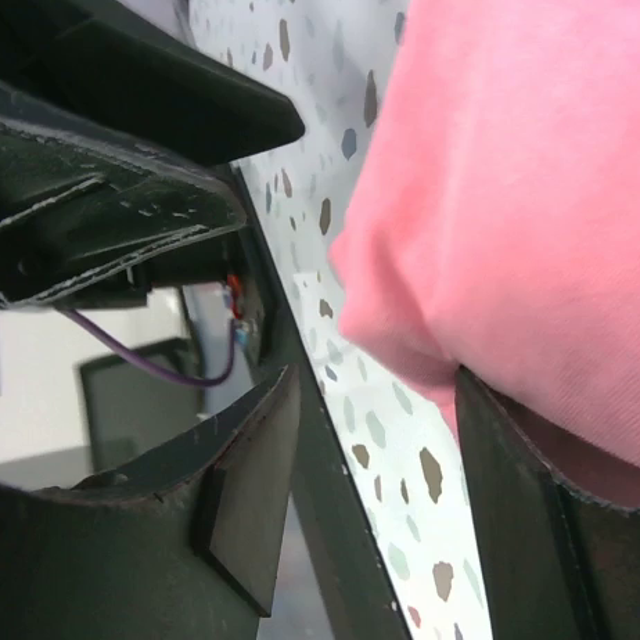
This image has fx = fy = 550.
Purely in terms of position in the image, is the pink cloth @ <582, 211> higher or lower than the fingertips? higher
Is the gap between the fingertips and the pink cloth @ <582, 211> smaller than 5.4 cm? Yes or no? no
